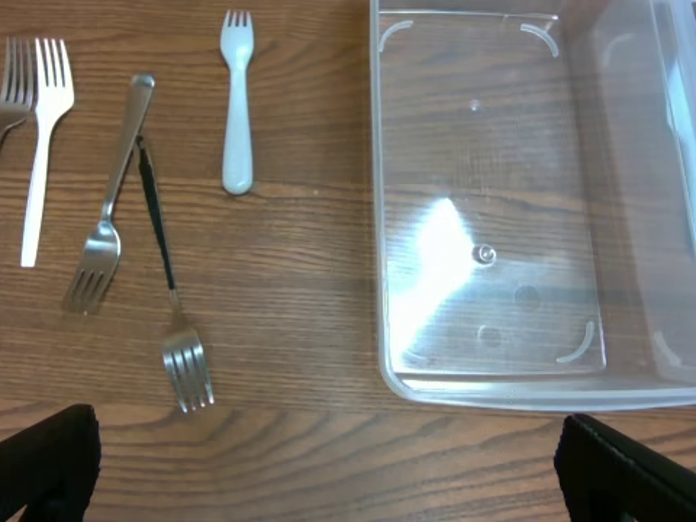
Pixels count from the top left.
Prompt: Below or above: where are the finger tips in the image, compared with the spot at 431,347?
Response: Below

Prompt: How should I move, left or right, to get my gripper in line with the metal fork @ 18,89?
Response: Left

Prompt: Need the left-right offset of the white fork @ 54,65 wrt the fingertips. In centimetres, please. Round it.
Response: Left 21 cm

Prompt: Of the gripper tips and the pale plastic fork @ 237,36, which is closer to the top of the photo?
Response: The pale plastic fork @ 237,36

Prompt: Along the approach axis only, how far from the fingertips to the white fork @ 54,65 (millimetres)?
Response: 318 mm

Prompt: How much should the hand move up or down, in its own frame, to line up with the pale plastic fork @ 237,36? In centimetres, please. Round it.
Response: Up 7 cm

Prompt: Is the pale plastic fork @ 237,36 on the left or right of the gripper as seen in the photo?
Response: Left

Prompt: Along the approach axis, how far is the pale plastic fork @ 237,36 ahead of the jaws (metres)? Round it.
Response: 0.34 m

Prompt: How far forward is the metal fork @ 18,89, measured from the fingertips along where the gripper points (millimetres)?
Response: 303 mm

